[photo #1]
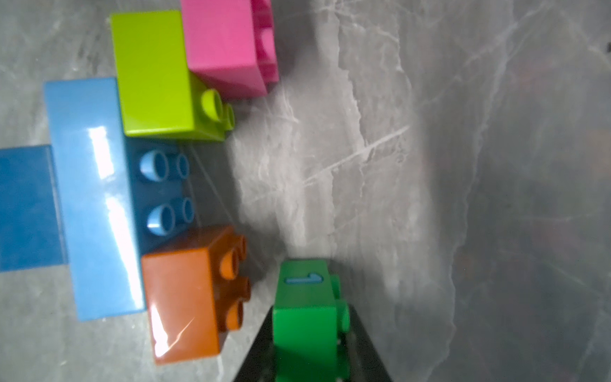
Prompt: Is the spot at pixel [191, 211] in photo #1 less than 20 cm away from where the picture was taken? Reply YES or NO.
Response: YES

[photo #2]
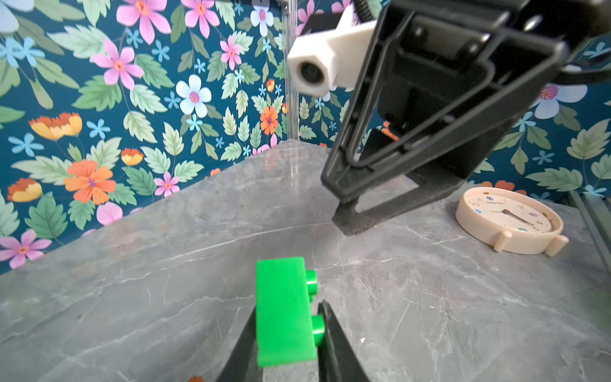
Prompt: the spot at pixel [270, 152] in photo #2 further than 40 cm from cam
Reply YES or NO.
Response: YES

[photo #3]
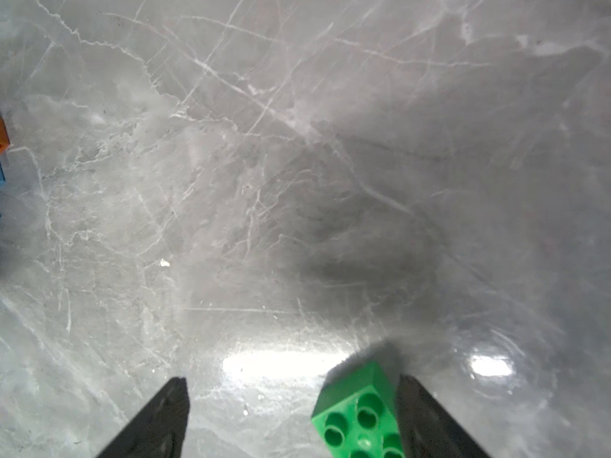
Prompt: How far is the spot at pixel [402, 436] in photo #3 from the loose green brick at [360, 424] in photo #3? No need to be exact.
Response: 2 cm

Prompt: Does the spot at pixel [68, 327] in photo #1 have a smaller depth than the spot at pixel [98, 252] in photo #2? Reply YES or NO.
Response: YES

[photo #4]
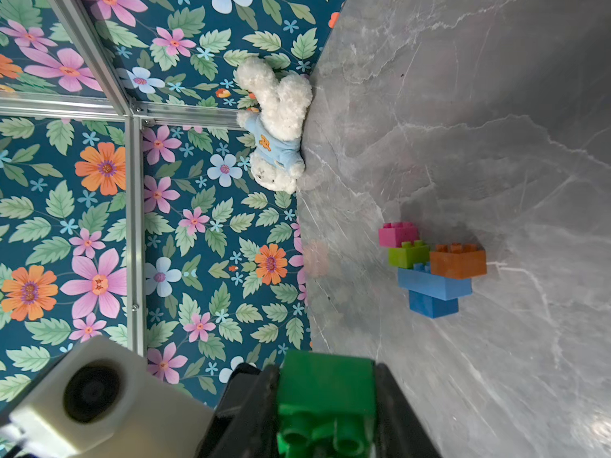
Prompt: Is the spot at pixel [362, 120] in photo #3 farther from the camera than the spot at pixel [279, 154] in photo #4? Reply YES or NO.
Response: NO

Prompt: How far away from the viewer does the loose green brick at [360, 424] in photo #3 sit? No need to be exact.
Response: 11 cm

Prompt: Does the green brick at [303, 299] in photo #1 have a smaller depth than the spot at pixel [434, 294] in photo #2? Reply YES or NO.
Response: YES

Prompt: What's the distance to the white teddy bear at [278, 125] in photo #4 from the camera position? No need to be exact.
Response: 59 cm

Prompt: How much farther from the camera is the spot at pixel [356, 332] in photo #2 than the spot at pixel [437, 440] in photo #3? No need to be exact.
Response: 17 cm

